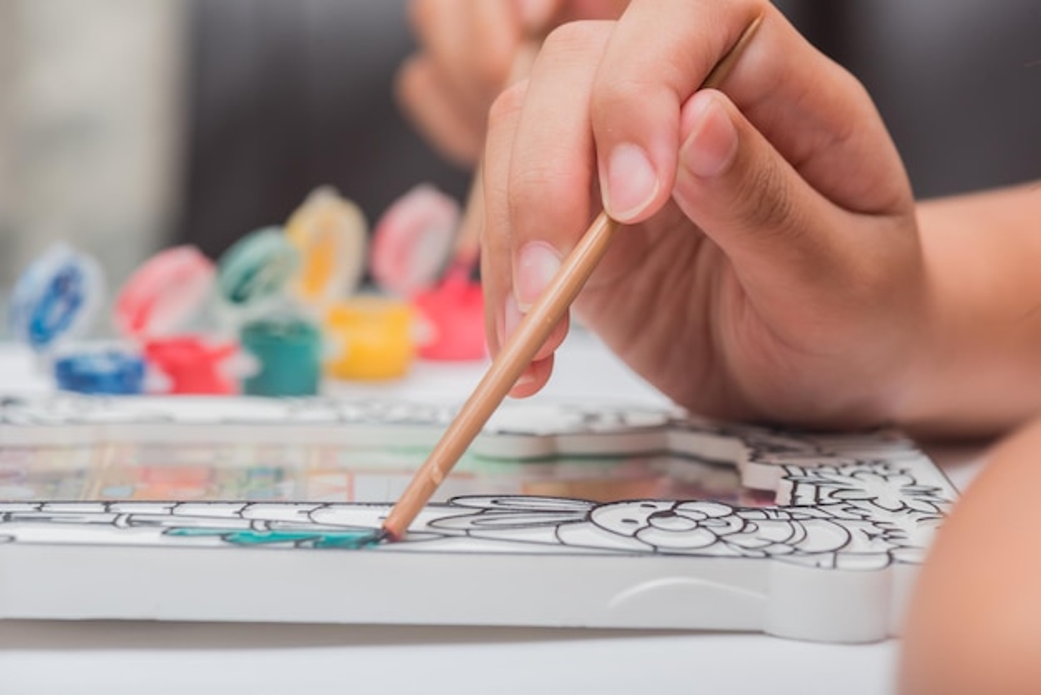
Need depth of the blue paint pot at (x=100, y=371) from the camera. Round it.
0.58 metres

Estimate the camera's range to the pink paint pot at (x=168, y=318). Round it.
0.64 metres

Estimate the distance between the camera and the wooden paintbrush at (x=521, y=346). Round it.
0.41 metres

